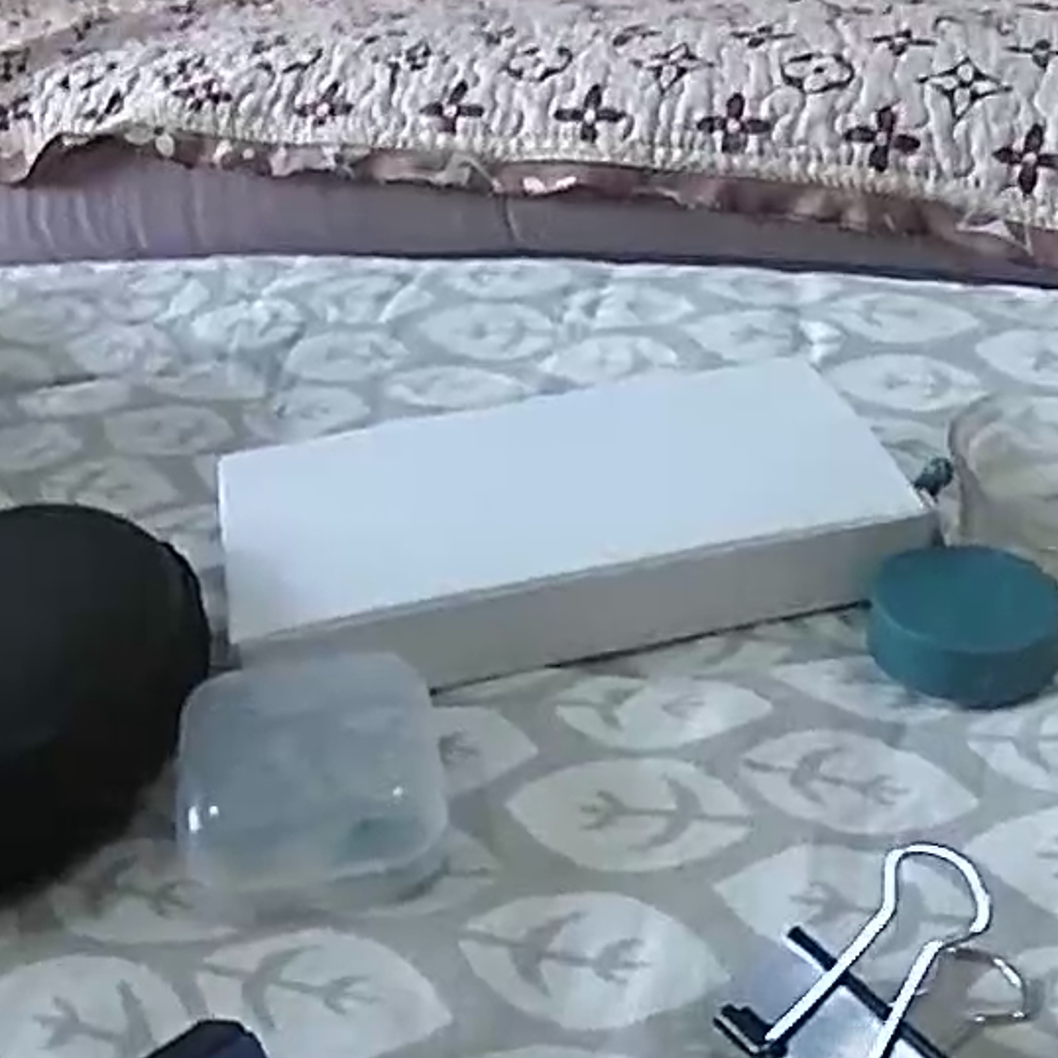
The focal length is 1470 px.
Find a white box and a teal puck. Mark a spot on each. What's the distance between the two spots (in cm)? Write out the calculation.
White box: at (669, 508), depth ≈ 16.7 cm
Teal puck: at (964, 624), depth ≈ 15.7 cm
Gap across the image ≈ 3.5 cm
Depth gap = 16.7 − 15.7 = 1.0 cm
Distance = √(gap across the image² + depth gap²) = √(3.5² + 1.0²) = 3.6 cm
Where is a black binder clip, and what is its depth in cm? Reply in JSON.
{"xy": [842, 1049], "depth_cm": 11.7}
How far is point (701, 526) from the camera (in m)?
0.164
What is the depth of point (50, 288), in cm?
25.6
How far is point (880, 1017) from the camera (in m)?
0.120
